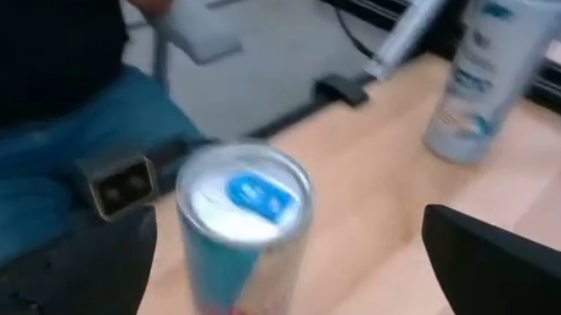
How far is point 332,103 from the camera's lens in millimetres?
419

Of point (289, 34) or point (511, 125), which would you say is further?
point (289, 34)

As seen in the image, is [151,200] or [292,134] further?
[292,134]

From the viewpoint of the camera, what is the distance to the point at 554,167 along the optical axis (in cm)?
38.1

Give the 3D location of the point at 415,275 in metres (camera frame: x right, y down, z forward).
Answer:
(0.094, 0.082, 0.283)

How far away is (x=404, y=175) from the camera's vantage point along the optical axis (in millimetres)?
354

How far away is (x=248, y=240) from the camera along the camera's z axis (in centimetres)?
13.4

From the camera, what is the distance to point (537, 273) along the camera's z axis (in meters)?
0.073

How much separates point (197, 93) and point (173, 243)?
1.313 metres

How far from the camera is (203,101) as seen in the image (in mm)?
1494

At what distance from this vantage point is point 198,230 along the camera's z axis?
135mm

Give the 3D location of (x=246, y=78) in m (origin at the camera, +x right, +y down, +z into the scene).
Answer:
(-0.143, -0.327, 1.633)

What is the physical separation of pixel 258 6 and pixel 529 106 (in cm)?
198.3

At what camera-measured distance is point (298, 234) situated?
144 mm

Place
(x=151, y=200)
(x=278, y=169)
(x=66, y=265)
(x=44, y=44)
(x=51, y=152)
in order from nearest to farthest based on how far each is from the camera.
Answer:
(x=66, y=265) → (x=278, y=169) → (x=151, y=200) → (x=44, y=44) → (x=51, y=152)

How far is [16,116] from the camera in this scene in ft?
1.473

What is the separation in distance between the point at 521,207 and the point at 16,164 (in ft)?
1.762

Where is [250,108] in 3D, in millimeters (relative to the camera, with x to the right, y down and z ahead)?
(-117, -184, 1496)

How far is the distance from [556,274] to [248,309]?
0.117m

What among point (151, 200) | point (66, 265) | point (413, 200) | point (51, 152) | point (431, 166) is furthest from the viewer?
point (51, 152)

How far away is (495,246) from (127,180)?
239 mm

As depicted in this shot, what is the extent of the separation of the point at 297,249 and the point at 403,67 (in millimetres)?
394
